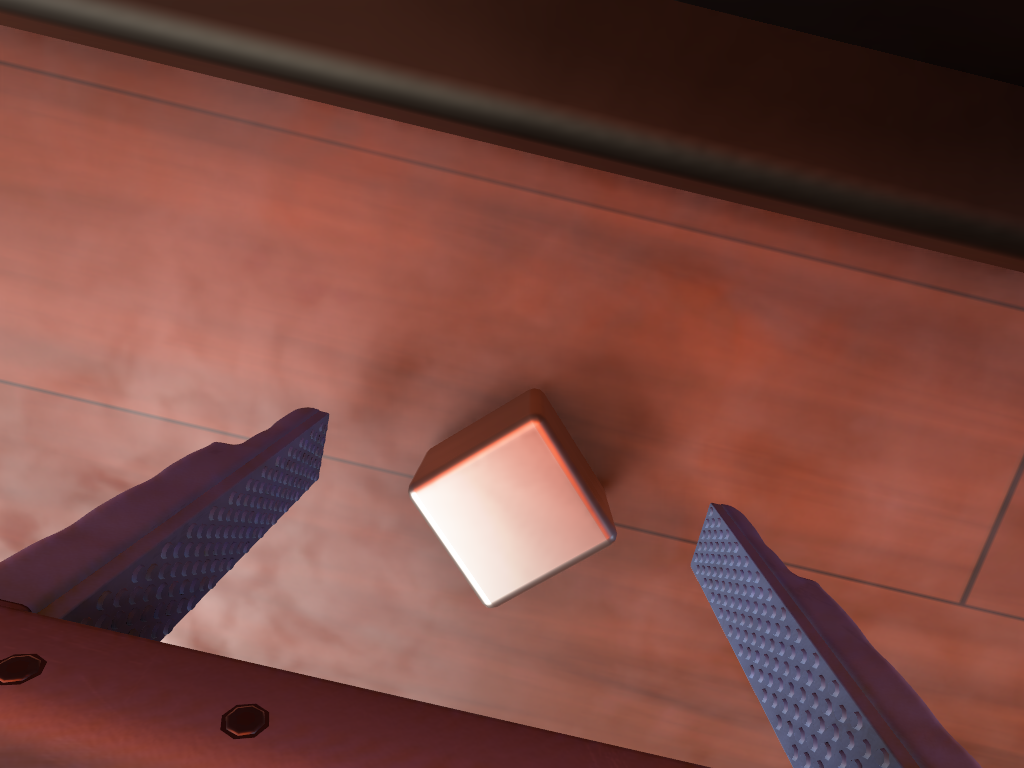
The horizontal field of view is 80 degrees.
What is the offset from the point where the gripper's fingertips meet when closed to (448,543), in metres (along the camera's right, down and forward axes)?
(-0.020, 0.014, -0.014)

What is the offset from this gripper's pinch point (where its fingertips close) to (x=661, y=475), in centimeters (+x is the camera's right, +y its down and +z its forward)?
(5.5, -0.2, 2.1)

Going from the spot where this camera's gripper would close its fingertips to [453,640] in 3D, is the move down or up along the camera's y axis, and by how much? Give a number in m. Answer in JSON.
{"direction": "down", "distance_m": 0.066}

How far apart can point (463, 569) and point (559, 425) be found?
56 mm

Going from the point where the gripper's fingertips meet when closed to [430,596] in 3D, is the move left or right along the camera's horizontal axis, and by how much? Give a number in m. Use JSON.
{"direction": "left", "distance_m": 0.032}

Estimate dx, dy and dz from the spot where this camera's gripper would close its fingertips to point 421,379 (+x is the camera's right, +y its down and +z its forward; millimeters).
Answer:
(-33, -37, 16)

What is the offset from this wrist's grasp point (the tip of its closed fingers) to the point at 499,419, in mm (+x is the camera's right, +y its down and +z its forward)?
(-4, -24, -5)

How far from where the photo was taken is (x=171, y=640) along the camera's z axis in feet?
0.813

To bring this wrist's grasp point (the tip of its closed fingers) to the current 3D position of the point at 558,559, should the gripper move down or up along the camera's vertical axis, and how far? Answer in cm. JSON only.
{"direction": "down", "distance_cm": 1.9}

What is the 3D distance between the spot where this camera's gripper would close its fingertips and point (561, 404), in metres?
0.037

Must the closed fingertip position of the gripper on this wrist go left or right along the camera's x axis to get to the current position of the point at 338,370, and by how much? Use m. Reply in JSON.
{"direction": "left", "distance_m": 0.063}

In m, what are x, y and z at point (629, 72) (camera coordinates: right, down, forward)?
(0.031, -0.082, 0.161)

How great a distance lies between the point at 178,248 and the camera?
8.45 inches

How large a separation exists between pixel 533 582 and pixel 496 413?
5.7cm

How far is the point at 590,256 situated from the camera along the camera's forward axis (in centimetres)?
21.1

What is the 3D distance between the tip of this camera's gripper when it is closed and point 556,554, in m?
0.026

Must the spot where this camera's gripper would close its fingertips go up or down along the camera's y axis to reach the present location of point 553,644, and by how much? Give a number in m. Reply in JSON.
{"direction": "down", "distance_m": 0.067}

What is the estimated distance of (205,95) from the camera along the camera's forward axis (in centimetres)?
20.4

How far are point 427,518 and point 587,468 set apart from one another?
5.8cm

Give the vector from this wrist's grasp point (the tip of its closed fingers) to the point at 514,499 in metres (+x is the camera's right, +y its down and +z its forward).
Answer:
(0.000, 0.000, -0.018)
